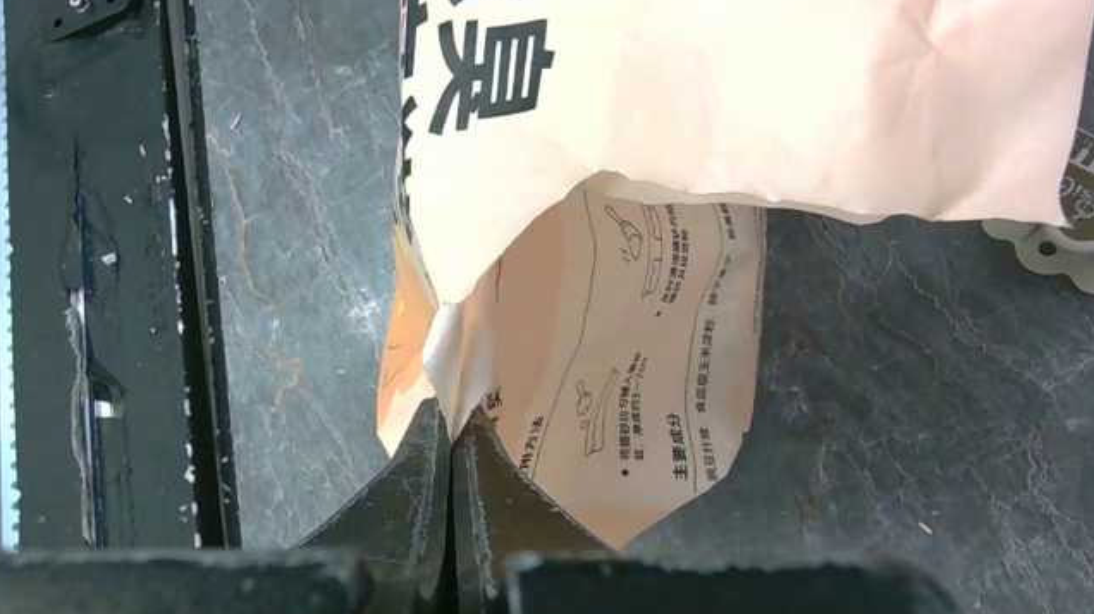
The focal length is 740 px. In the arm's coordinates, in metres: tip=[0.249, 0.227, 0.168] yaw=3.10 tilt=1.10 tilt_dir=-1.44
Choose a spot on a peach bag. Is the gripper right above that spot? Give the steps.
Peach bag: at (750, 55)
Going straight down, the gripper lands at: (581, 444)
Error right in the picture ≈ 0.060 m
Error up in the picture ≈ 0.053 m
Picture right, in the arm's axes = (cos(yaw), sin(yaw)) = (cos(3.10), sin(3.10)) = (-0.999, 0.042)
Picture up, in the arm's axes = (-sin(yaw), cos(yaw)) = (-0.042, -0.999)
Move = error right × picture right + error up × picture up = 0.060 × (-0.999, 0.042) + 0.053 × (-0.042, -0.999) = (-0.062, -0.050) m
New position = tip + move = (0.249, 0.227) + (-0.062, -0.050) = (0.187, 0.177) m
Distance to move = √((-0.062)² + (-0.050)²) = 0.080 m
Lined up (within 0.02 m)? 0.080 ≥ 0.02, so no
